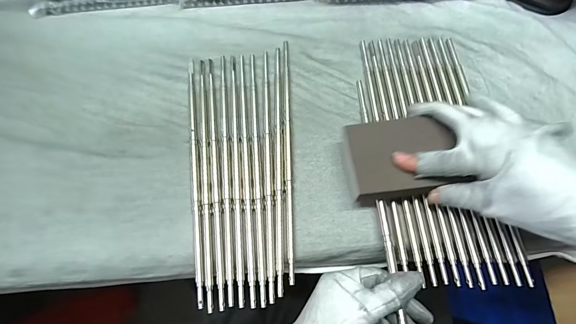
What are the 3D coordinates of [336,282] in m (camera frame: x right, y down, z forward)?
(0.041, 0.102, 0.259)

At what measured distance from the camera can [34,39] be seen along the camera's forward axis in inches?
14.91

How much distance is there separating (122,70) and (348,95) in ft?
0.860

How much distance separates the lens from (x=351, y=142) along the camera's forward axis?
282 mm

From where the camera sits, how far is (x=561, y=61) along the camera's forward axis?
1.105 ft

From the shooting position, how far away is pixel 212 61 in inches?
14.15

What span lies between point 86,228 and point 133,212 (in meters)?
0.044

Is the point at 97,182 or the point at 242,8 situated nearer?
the point at 97,182

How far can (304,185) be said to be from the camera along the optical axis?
0.998 feet

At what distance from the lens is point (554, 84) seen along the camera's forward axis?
0.329 metres

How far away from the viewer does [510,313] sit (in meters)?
0.673

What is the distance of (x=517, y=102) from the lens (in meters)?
0.327

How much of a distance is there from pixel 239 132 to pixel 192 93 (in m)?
0.075

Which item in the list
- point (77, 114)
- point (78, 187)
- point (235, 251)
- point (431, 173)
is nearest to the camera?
point (431, 173)

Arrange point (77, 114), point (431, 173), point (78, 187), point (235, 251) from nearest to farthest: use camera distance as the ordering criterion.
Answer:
point (431, 173) < point (235, 251) < point (78, 187) < point (77, 114)

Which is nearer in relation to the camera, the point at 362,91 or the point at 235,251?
the point at 235,251

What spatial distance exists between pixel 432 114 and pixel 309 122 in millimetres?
119

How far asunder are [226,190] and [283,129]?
0.086m

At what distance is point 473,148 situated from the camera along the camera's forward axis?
0.779 feet

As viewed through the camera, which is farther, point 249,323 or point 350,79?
point 249,323

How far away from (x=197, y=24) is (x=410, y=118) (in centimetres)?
28.0

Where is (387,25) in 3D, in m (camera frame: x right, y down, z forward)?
(0.118, -0.162, 0.366)

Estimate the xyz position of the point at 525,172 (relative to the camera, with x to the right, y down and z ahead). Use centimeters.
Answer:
(16.5, 0.8, 21.4)
